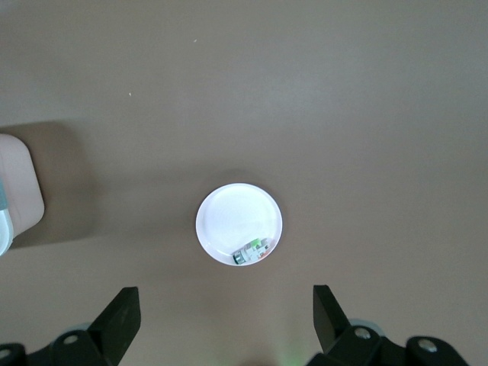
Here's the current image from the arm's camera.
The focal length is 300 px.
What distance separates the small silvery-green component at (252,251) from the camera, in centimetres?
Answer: 62.8
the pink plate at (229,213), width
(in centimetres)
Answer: 18.7
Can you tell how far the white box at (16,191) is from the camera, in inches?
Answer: 20.9
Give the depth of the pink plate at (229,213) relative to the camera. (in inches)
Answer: 25.2
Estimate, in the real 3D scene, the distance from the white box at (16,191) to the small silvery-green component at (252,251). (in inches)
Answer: 18.1
